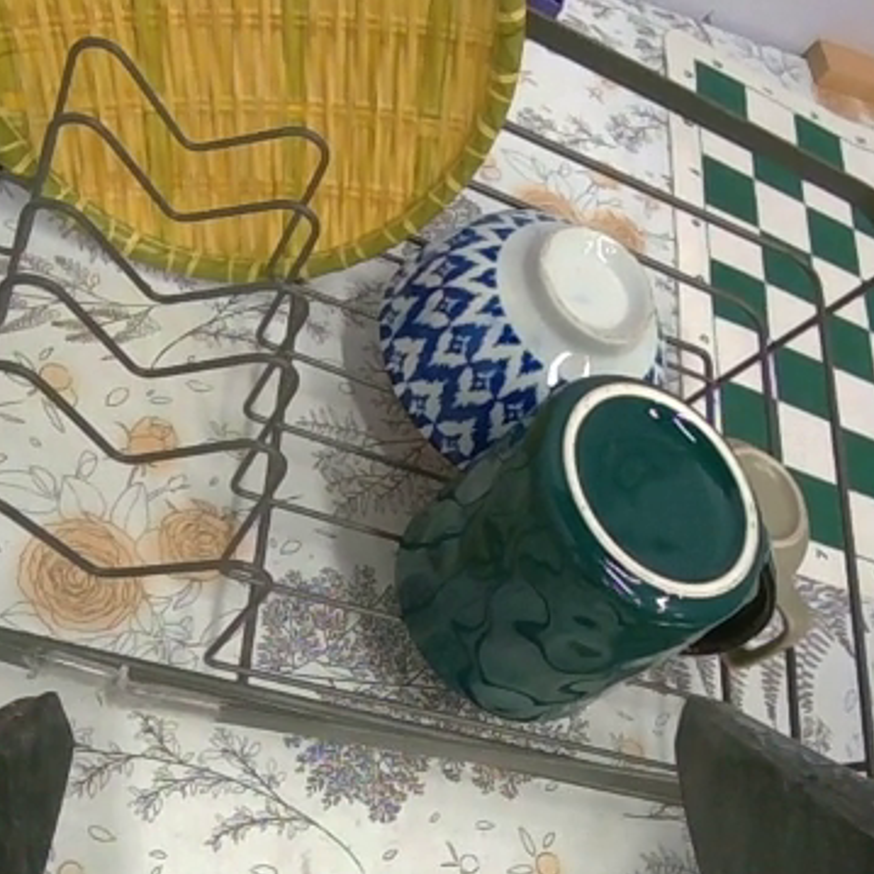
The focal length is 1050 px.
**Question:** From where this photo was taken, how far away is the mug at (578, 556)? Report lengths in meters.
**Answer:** about 0.284m

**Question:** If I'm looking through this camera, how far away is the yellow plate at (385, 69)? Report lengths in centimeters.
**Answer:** about 32.8cm

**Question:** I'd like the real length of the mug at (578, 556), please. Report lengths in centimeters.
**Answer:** about 11.5cm

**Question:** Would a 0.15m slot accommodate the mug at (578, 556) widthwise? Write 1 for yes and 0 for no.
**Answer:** 1

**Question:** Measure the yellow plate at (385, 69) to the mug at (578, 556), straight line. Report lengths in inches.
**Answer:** about 6.7in

